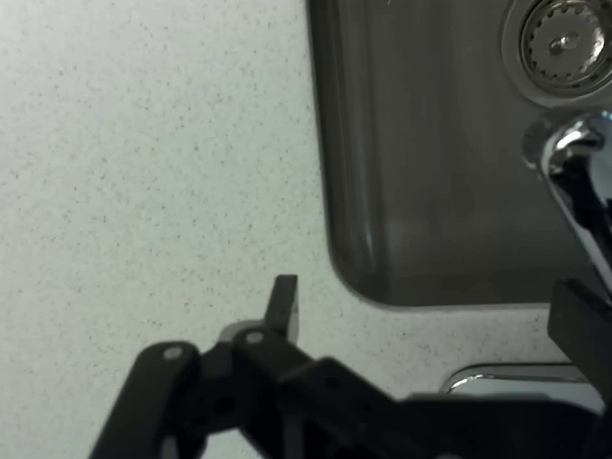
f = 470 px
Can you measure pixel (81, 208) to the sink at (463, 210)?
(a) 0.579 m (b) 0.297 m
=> b
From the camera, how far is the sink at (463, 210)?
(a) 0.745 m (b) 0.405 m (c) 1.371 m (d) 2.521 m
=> b
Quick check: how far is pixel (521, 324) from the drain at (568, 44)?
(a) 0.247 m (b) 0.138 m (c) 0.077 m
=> a
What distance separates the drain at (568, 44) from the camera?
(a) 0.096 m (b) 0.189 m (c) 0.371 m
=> c
